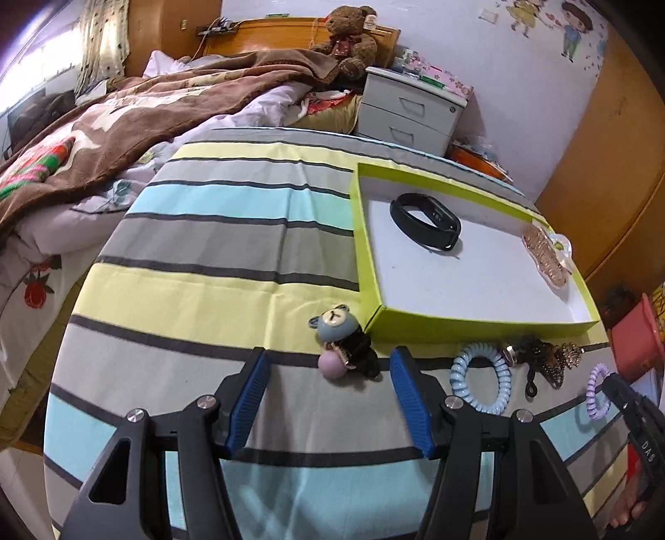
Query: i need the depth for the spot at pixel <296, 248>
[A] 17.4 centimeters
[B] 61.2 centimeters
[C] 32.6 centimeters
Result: A
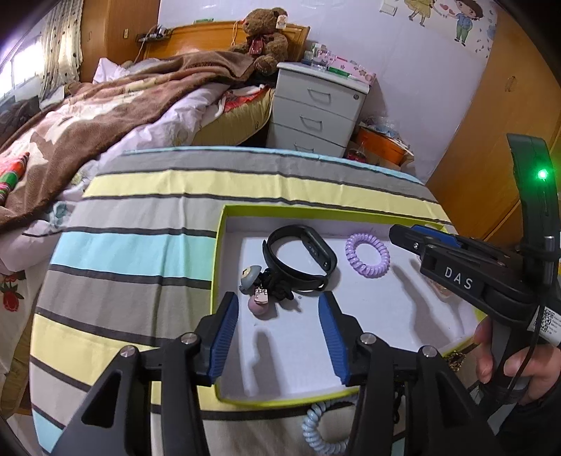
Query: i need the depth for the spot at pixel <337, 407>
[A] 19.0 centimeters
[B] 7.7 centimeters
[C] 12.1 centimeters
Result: C
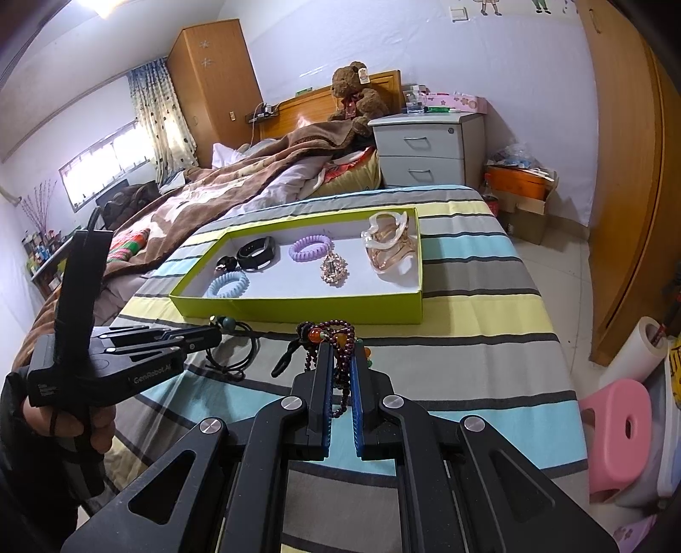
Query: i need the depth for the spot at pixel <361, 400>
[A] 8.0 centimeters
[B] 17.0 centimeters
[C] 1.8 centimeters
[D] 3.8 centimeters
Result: A
